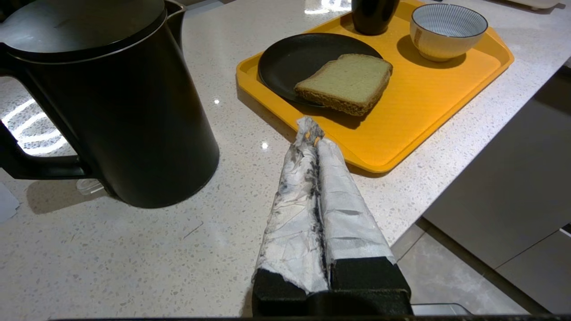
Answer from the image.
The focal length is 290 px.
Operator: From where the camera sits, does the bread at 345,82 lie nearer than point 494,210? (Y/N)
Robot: Y
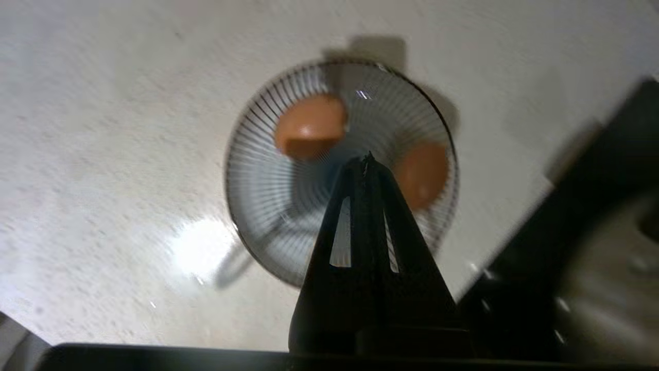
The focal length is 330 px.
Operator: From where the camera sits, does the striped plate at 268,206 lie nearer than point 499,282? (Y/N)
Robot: Y
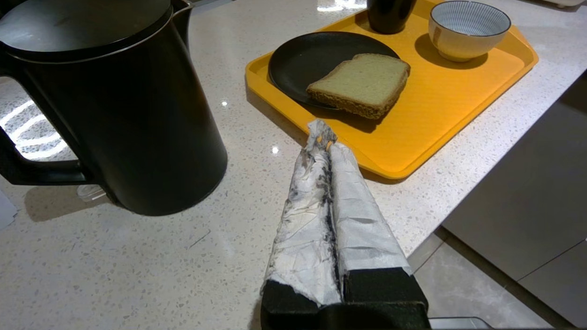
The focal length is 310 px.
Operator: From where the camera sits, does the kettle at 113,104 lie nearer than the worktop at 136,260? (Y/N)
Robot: Y
